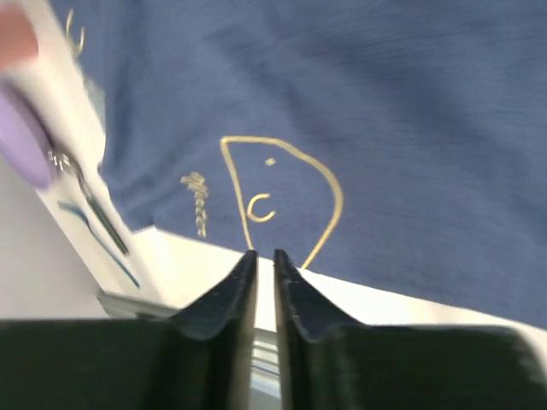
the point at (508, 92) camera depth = 18 cm.
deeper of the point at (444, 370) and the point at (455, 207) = The point at (455, 207).
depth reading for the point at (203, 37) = 26 cm.
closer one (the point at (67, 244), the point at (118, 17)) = The point at (118, 17).
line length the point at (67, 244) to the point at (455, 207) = 87 cm.
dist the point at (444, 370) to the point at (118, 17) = 37 cm.
